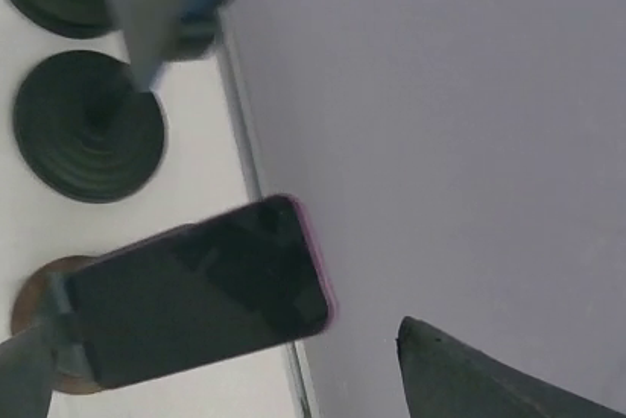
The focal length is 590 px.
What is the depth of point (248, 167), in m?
0.508
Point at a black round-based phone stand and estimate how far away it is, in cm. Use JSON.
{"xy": [91, 136], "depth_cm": 41.8}
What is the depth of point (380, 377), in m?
0.470
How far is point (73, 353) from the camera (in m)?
0.339
